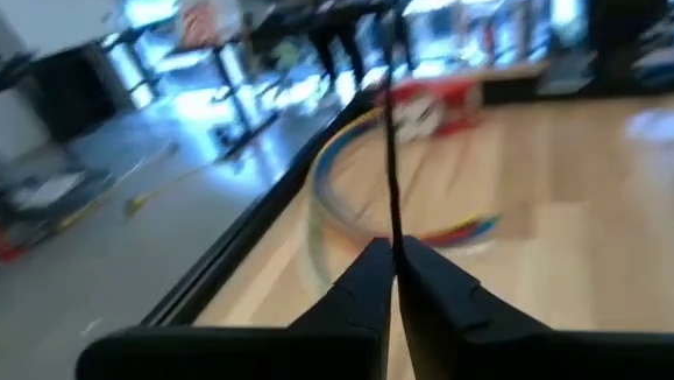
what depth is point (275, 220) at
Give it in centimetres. Close to 44.2 centimetres.
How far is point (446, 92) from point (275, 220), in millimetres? Just about 277 millimetres.
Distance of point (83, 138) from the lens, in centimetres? Point (83, 138) sits about 369.1 centimetres away.
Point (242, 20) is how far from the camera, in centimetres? About 211.8 centimetres.
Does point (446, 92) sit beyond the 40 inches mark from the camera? No
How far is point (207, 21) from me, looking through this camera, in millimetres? It's 2069 millimetres away.
